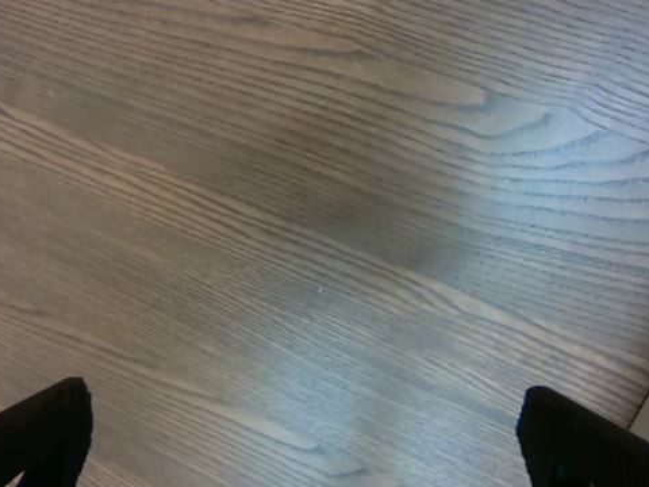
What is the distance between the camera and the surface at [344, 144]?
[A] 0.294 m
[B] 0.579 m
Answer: [A] 0.294 m
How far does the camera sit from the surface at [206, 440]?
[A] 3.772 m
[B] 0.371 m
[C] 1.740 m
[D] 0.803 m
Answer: [B] 0.371 m
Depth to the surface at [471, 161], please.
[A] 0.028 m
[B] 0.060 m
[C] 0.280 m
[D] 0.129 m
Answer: [C] 0.280 m
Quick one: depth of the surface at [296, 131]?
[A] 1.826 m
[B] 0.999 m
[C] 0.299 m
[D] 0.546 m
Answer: [C] 0.299 m
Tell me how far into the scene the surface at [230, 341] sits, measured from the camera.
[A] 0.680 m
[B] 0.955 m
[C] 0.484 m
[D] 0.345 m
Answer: [D] 0.345 m
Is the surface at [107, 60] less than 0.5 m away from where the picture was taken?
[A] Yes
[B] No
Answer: [A] Yes
